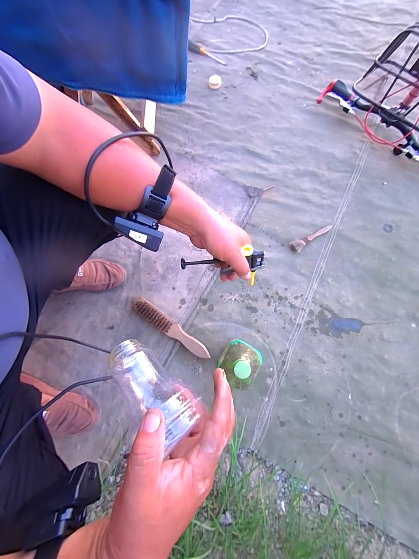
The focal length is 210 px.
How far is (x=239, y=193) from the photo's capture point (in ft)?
2.415

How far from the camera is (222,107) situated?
2.813 ft

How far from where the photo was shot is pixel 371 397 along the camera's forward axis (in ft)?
1.756

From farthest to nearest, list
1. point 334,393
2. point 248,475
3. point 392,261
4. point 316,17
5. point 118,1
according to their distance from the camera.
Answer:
point 316,17 → point 392,261 → point 334,393 → point 248,475 → point 118,1

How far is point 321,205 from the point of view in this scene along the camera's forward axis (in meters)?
0.695

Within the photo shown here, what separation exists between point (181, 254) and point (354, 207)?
0.574 m

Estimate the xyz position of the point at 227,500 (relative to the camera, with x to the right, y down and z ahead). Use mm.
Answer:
(41, 502, 482)

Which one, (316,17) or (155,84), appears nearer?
(155,84)

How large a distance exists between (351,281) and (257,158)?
528mm

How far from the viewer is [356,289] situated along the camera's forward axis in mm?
617

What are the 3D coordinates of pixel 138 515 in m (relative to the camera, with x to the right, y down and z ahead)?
(-0.050, 0.165, 0.149)

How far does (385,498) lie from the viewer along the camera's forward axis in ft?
1.580

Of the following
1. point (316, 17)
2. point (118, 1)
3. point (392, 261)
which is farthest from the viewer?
point (316, 17)

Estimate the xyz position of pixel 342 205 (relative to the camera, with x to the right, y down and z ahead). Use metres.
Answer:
(0.428, -0.237, 0.686)

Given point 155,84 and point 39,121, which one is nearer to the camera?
point 39,121

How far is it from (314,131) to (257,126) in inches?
8.24

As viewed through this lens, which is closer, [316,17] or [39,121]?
[39,121]

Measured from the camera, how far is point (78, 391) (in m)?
0.546

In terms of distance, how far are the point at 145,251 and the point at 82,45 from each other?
0.460 metres

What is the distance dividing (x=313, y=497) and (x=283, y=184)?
85.9 centimetres

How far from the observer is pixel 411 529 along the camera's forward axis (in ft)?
1.516

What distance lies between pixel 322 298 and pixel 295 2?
1.355 meters

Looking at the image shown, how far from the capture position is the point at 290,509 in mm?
475
